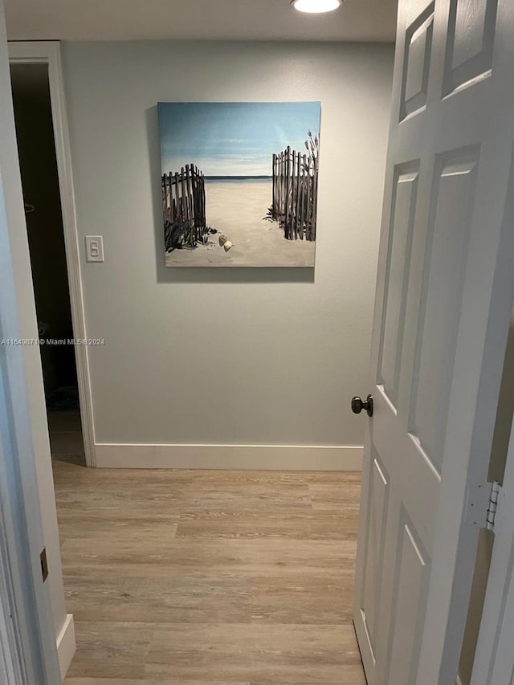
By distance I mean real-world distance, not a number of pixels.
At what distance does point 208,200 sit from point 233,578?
1808 mm

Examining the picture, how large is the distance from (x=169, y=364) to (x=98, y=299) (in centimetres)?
53

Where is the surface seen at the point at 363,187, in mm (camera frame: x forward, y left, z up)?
(2537, -552, 804)

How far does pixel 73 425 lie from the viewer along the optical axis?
3.51 m

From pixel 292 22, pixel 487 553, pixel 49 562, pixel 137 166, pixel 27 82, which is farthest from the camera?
pixel 27 82

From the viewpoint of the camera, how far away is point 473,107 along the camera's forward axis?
0.82 m

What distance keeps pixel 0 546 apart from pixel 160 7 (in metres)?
2.02

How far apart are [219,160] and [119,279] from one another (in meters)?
0.83

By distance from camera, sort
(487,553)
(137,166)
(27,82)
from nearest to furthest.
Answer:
(487,553) < (137,166) < (27,82)

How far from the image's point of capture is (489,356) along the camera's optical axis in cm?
74

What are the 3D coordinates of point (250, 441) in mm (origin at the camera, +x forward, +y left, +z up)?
(2928, 41, -591)

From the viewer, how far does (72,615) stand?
1791 mm

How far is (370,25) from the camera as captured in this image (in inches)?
83.8

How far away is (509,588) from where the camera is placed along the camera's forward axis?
2.37ft

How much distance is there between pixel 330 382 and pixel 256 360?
17.5 inches

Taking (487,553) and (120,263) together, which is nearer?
(487,553)

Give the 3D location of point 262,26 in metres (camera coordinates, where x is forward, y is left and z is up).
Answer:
(2.16, -0.02, 1.39)

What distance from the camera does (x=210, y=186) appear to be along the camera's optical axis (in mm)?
2508

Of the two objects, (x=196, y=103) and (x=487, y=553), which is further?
(x=196, y=103)

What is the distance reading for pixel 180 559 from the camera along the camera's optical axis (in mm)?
2225

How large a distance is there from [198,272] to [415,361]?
172 centimetres

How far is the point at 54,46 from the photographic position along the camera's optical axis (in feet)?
7.66

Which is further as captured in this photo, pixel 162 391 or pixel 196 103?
pixel 162 391
